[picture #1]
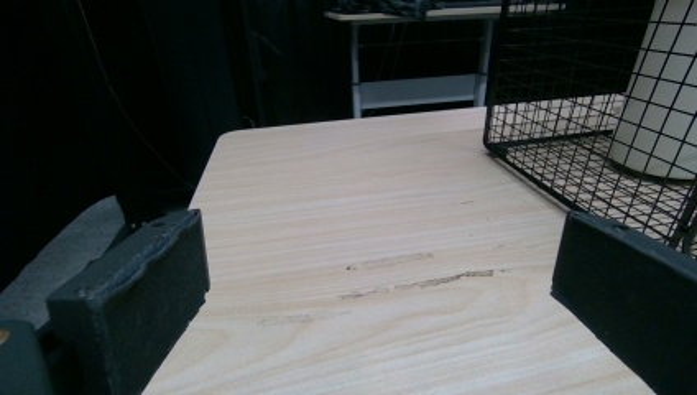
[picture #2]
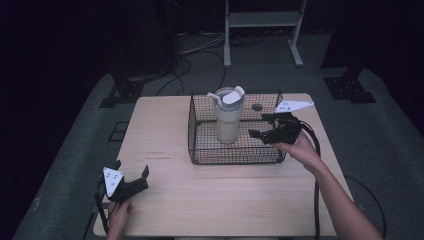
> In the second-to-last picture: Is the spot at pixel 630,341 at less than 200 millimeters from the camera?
yep
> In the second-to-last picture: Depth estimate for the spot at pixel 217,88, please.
1436 millimeters
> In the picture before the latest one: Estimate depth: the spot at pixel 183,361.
182 millimeters
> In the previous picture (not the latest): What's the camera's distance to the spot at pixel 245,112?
1583 millimeters
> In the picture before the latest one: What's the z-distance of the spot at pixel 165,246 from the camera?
73 millimeters
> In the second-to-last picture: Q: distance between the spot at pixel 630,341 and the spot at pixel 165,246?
95 millimeters
